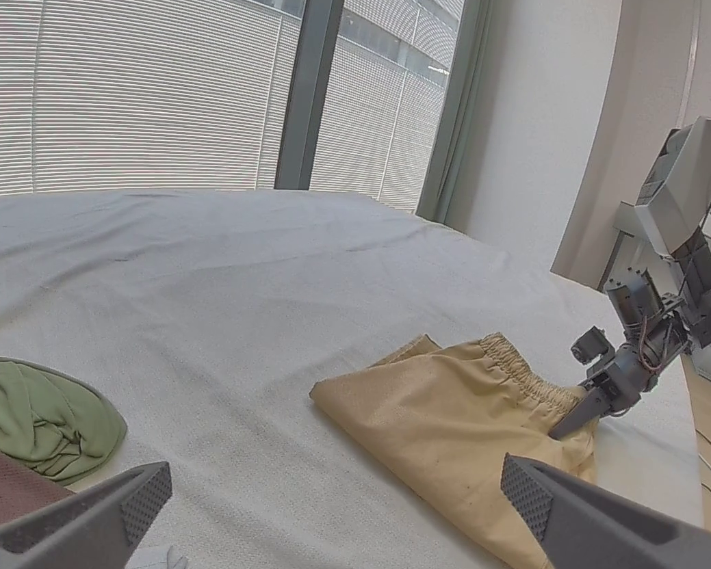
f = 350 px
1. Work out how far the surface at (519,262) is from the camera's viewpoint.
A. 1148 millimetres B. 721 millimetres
A
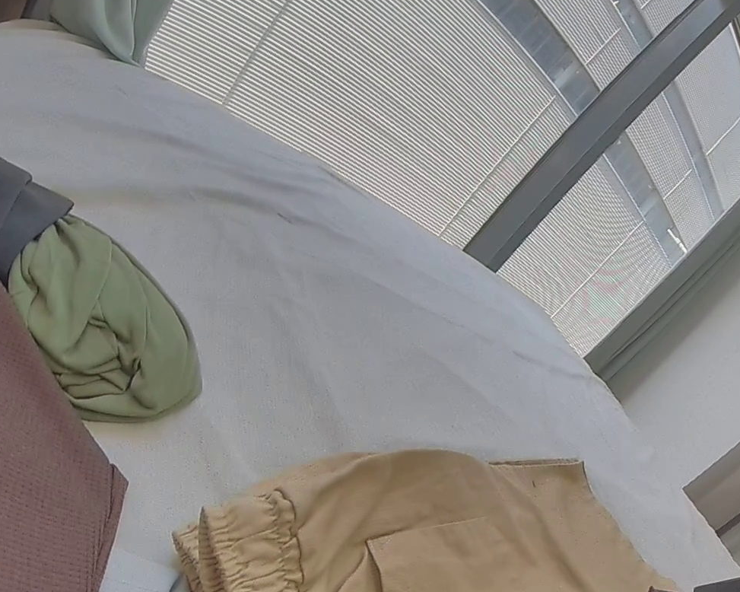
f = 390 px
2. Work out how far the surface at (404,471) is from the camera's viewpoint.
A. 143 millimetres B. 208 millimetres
B
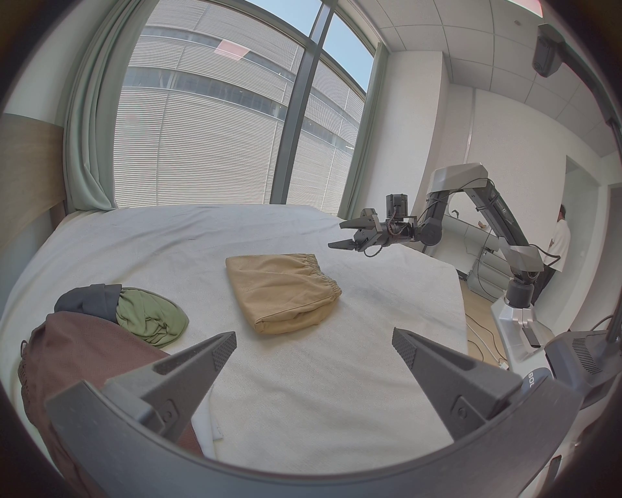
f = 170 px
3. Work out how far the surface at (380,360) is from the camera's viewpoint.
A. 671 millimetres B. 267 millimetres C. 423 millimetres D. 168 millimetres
B
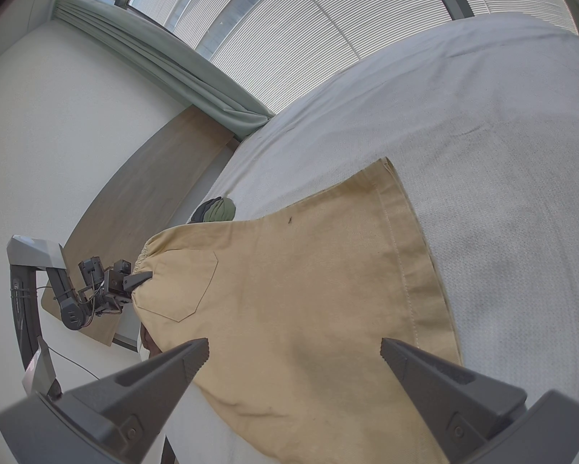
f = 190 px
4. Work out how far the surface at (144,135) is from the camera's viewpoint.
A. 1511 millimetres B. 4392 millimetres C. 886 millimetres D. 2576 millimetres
C
